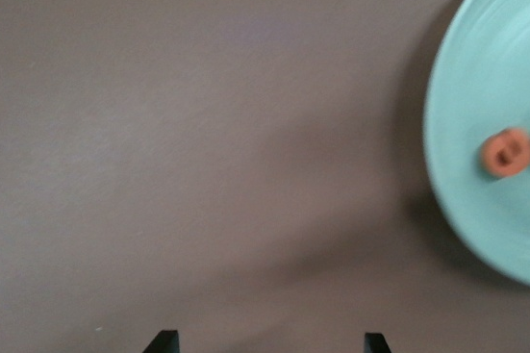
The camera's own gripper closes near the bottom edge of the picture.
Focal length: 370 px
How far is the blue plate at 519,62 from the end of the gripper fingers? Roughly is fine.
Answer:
Approximately 20 cm.
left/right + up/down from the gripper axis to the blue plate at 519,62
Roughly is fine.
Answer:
13 cm right, 14 cm up.
